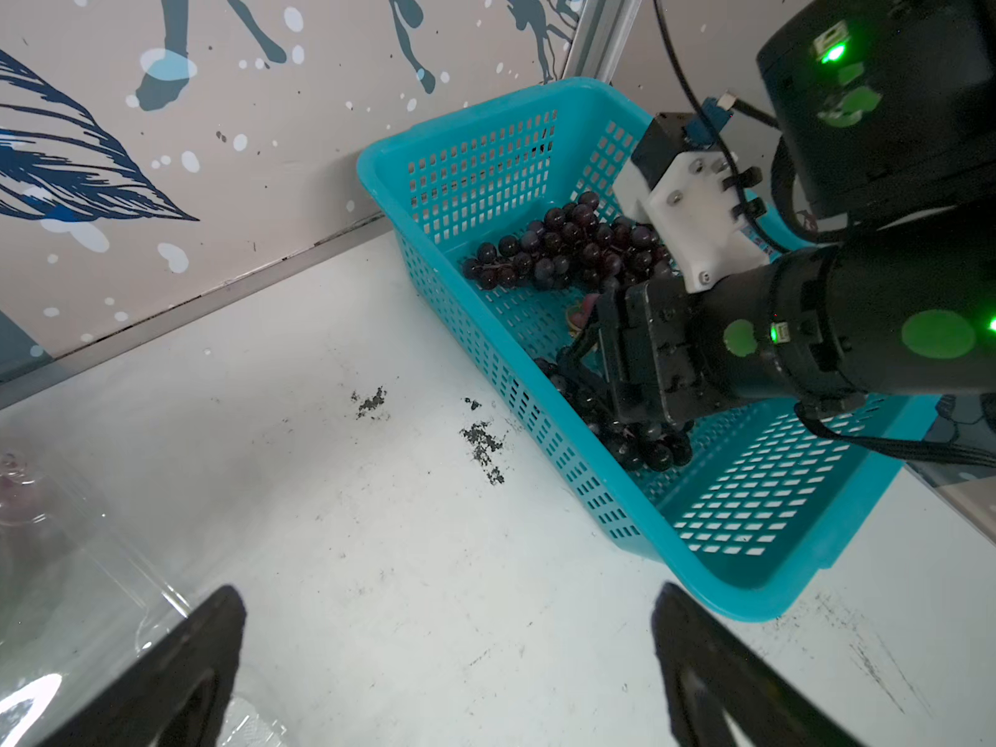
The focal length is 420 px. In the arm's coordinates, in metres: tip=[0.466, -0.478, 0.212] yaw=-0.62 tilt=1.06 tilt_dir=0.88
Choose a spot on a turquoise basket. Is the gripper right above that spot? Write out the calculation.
Turquoise basket: at (753, 517)
Spot straight below the gripper: (408, 639)
Gap right in the picture ≈ 0.194 m
Gap up in the picture ≈ 0.054 m
Picture right, in the arm's axes = (cos(yaw), sin(yaw)) = (cos(-0.62), sin(-0.62)) = (0.814, -0.581)
Picture up, in the arm's axes = (-sin(yaw), cos(yaw)) = (0.581, 0.814)
Move = gap right · picture right + gap up · picture up = 0.194 · (0.814, -0.581) + 0.054 · (0.581, 0.814) = (0.189, -0.069) m
New position = tip + move = (0.466, -0.478) + (0.189, -0.069) = (0.655, -0.547) m
Distance to move = √(0.189² + (-0.069)²) = 0.201 m
Lined up (within 0.02 m)? 0.201 ≥ 0.02, so no
